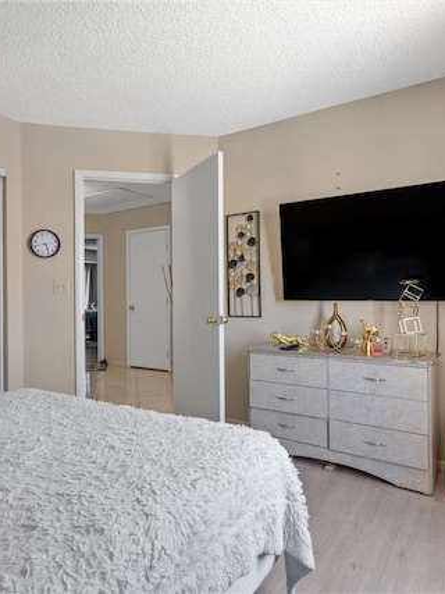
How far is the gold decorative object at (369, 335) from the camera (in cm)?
253.1
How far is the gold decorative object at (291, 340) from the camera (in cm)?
288.9
